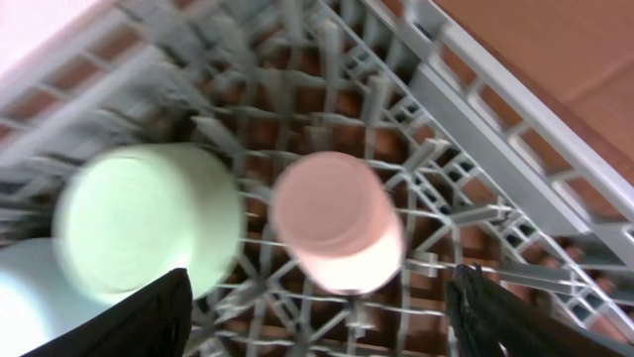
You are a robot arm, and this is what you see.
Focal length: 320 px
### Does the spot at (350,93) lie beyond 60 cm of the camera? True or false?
False

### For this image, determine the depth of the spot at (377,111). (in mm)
Around 270 mm

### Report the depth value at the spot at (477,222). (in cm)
Around 25.0 cm

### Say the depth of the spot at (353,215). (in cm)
Around 16.6 cm

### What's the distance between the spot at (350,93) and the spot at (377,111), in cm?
Around 4.0 cm

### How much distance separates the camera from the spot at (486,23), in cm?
Around 30.1 cm

